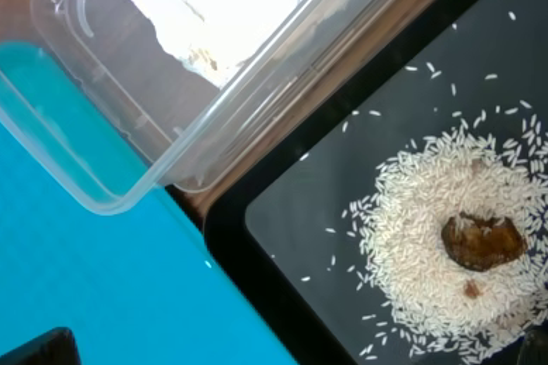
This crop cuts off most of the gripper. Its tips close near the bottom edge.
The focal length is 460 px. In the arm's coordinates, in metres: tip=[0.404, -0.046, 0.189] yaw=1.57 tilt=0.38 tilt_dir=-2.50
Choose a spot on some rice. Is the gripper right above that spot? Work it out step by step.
Rice: at (441, 260)
Where the gripper would land: (372, 206)
Gap right in the image ~ 0.041 m
Gap up in the image ~ -0.030 m
Image right, in the arm's axes = (cos(yaw), sin(yaw)) = (cos(1.57), sin(1.57)) = (0.001, 1.000)
Image up, in the arm's axes = (-sin(yaw), cos(yaw)) = (-1.000, 0.001)
Move = gap right * image right + gap up * image up = 0.041 * (0.001, 1.000) + (-0.030) * (-1.000, 0.001) = (0.030, 0.041) m
New position = tip + move = (0.404, -0.046) + (0.030, 0.041) = (0.434, -0.005) m
Distance to move = sqrt(0.030**2 + 0.041**2) = 0.051 m
Lined up (within 0.02 m)? 0.051 >= 0.02, so no
